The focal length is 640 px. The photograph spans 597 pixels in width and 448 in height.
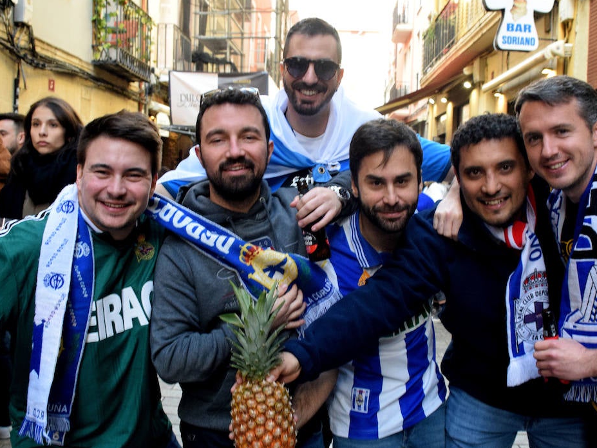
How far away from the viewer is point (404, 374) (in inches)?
102

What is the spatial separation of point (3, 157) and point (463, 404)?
3.91 metres

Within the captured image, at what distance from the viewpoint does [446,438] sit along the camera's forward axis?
262 cm

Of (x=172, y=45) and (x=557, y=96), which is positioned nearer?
(x=557, y=96)

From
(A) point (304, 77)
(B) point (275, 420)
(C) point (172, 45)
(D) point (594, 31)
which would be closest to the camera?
(B) point (275, 420)

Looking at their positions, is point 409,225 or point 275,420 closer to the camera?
point 275,420

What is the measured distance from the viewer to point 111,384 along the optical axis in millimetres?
2281

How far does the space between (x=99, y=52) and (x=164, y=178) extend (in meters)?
13.0

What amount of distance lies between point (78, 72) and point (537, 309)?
1332cm

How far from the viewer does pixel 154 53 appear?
1923cm

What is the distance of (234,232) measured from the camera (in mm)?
2497

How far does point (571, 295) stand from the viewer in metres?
2.27

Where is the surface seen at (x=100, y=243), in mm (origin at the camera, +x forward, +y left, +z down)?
(2355, 721, 72)

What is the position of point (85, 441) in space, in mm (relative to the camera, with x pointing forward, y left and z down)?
(2258, 753, 773)

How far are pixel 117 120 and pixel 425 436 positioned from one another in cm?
174

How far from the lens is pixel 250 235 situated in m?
2.50

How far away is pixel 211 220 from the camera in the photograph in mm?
2475

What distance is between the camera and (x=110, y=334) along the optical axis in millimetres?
2287

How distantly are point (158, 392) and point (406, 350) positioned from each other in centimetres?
102

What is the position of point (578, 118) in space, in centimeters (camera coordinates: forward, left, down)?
(232, -103, -39)

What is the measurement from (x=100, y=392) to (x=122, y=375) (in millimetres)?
94

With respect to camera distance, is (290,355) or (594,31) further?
(594,31)

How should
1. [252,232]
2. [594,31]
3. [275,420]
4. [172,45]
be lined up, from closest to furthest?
[275,420], [252,232], [594,31], [172,45]
